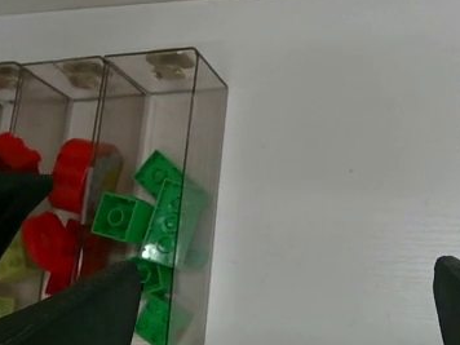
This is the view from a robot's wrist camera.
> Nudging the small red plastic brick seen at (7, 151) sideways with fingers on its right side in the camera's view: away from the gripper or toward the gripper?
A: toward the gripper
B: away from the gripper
B: away from the gripper
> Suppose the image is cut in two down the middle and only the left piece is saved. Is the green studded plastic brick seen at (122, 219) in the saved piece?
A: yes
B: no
A: yes
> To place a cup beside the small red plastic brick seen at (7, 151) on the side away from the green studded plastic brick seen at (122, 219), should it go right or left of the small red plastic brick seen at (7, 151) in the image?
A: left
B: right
A: left
